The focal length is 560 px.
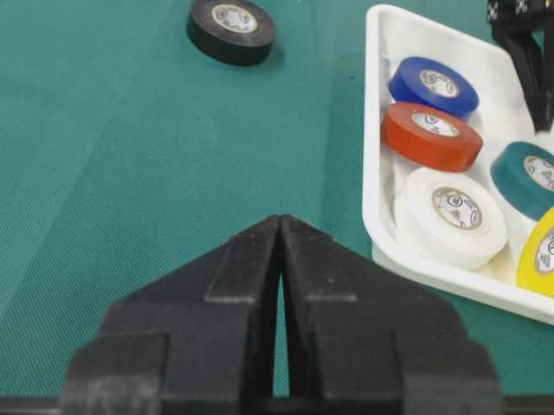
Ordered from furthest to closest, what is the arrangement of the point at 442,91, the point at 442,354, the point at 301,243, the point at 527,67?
the point at 442,91, the point at 527,67, the point at 301,243, the point at 442,354

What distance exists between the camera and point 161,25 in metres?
0.44

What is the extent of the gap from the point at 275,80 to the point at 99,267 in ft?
0.70

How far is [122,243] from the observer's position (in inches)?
11.67

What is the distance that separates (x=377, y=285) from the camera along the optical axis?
0.247 feet

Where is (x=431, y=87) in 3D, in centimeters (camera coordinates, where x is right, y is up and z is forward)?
(12.3, 10.0, 43.9)

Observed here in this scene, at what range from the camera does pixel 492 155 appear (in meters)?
0.44

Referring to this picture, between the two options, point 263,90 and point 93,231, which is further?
point 263,90

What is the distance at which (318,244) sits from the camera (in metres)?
0.10

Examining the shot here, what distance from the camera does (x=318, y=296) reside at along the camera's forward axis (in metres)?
0.07

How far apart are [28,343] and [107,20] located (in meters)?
0.27

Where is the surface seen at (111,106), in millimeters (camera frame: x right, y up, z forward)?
(-106, 71, 365)

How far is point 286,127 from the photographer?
39.4cm

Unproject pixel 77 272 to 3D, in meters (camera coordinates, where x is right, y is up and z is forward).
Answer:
(-0.097, -0.028, 0.278)

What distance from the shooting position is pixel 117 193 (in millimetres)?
319

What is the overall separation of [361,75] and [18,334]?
1.080 ft

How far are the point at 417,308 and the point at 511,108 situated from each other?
46.9cm

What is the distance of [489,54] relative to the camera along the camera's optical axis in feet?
1.59

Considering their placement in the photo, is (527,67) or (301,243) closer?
(301,243)

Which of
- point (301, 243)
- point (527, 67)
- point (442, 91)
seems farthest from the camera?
point (442, 91)

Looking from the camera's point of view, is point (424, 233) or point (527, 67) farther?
point (527, 67)

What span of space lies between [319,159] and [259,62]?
10.7cm

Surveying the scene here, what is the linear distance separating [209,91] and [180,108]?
0.100 feet
